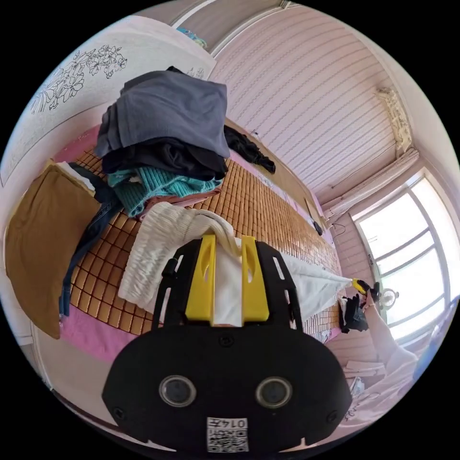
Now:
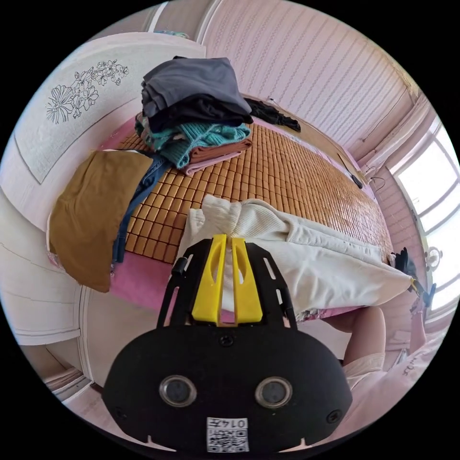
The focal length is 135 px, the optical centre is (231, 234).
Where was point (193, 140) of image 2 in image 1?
[150, 191]
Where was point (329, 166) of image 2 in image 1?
[294, 214]
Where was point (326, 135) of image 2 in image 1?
[297, 178]
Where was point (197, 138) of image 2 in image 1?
[155, 189]
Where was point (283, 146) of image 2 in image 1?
[254, 191]
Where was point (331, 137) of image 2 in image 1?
[302, 180]
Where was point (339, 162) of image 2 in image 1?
[304, 208]
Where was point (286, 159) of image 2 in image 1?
[253, 208]
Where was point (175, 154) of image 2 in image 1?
[128, 199]
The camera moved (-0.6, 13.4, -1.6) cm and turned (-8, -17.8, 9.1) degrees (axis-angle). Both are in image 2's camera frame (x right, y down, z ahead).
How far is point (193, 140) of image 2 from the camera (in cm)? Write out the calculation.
In image 1: (150, 191)
Lens distortion: too large to triangulate
Depth ≈ 28.3 cm
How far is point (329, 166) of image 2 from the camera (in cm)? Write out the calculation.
In image 1: (294, 214)
Lens distortion: too large to triangulate
Depth ≈ 81.4 cm
